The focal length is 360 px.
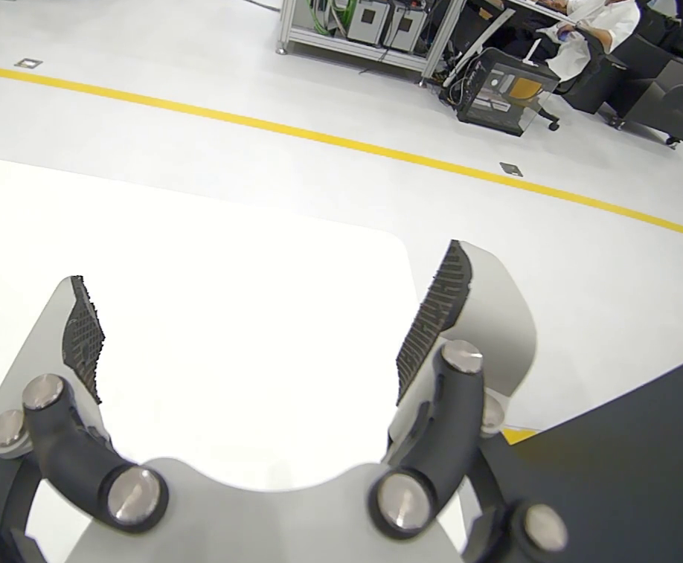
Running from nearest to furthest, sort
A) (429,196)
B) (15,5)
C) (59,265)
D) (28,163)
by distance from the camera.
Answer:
(59,265) < (28,163) < (429,196) < (15,5)

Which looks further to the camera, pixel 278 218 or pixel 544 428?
pixel 544 428

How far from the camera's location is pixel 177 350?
0.323 meters

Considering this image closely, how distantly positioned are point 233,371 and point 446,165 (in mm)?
2012

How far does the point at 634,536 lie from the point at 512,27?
2896mm

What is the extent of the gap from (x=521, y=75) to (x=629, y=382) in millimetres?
1915

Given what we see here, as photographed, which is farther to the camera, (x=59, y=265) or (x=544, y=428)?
(x=544, y=428)

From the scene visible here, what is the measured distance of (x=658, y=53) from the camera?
2.919 metres

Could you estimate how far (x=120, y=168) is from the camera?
1345mm

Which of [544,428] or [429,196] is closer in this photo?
[544,428]

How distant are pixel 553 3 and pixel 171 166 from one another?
8.713 ft

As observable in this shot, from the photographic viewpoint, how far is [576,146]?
2809mm

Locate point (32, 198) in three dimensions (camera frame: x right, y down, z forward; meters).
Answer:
(-0.376, -0.098, 0.371)

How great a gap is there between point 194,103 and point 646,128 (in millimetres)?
4194

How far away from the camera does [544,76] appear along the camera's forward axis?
7.801 ft

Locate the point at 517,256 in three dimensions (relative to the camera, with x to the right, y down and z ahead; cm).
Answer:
(77.7, -10.7, 172.9)

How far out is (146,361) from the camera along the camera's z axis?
308 millimetres

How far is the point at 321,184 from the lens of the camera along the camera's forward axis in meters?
1.638

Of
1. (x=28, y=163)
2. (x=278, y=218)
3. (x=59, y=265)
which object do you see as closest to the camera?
(x=59, y=265)

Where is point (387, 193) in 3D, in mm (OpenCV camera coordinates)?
(208, -413, 1745)

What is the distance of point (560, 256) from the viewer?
1829 millimetres

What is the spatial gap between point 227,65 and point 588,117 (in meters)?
3.209

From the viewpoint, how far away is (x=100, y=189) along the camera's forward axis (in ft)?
1.349
